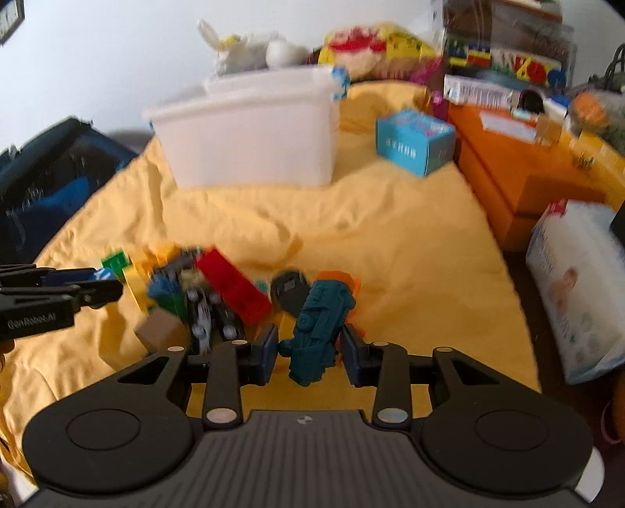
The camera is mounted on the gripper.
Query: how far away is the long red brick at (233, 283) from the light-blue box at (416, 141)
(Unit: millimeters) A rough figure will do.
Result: around 319mm
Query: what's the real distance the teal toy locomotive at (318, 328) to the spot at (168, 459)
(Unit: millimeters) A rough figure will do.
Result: around 92mm
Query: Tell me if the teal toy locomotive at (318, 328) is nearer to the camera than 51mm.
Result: nope
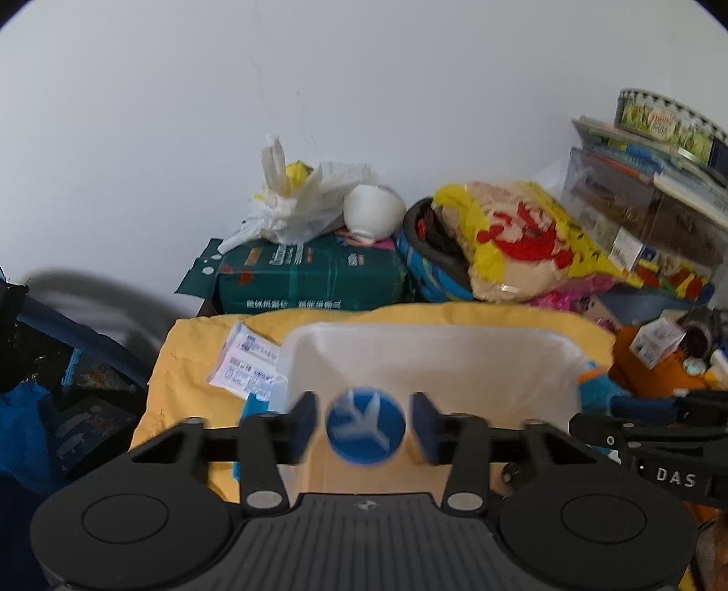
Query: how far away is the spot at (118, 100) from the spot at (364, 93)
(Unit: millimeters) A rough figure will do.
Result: around 456mm
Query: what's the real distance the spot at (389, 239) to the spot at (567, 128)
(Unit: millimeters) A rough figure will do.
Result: around 437mm
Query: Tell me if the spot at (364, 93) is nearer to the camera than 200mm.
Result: nope
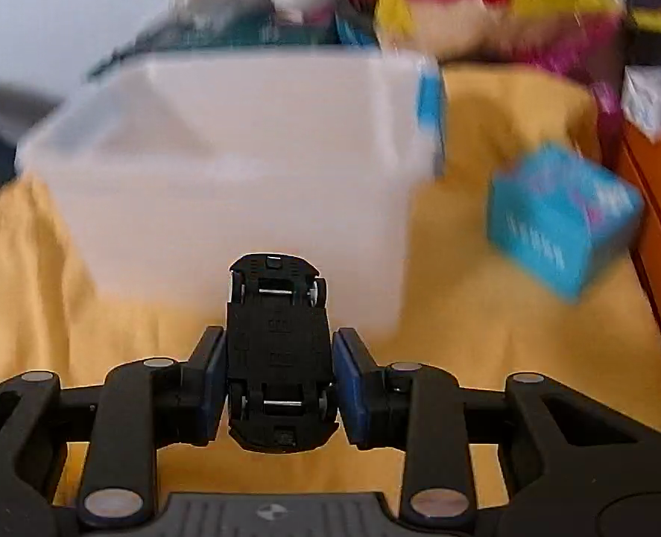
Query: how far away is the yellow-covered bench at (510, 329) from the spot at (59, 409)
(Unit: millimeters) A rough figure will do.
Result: around 341mm
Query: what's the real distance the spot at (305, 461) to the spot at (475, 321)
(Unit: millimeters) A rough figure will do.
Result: around 157mm
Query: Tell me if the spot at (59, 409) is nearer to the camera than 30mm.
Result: nope
